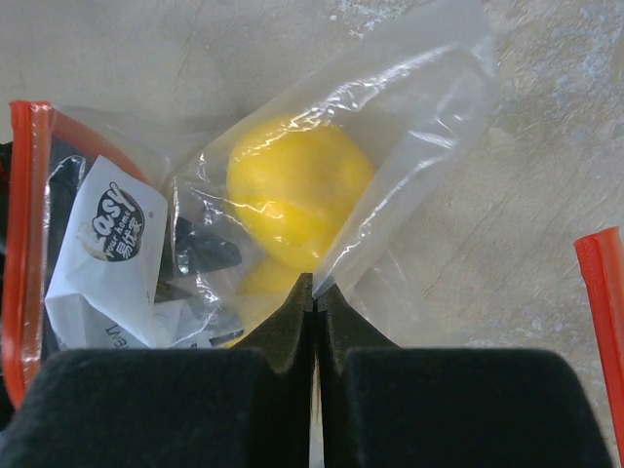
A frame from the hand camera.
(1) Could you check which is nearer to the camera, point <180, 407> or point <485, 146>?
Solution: point <180, 407>
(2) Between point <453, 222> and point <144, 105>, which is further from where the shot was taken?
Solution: point <144, 105>
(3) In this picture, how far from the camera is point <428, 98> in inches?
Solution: about 7.3 in
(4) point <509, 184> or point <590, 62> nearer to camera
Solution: point <590, 62>
